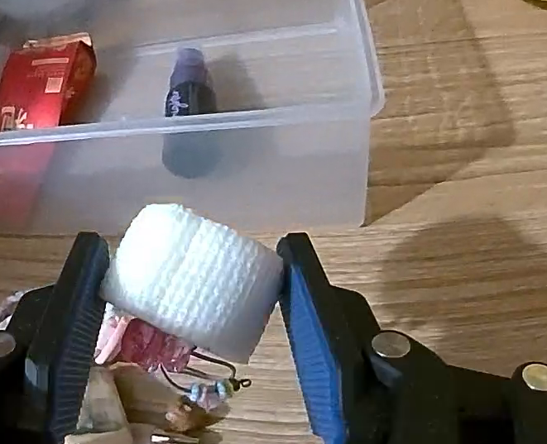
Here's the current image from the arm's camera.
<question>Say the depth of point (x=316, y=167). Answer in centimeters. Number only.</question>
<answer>18.3</answer>
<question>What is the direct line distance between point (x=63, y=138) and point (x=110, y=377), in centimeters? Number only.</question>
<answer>9.2</answer>
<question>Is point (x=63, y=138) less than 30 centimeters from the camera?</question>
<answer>yes</answer>
